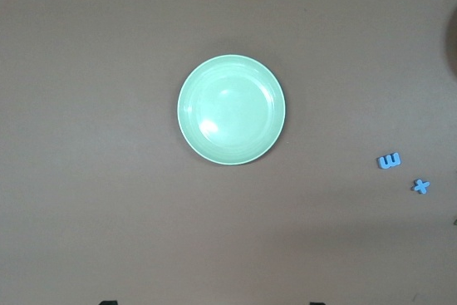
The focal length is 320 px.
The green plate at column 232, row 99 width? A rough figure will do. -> 8 inches.
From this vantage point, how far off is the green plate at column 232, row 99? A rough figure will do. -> 24 inches.
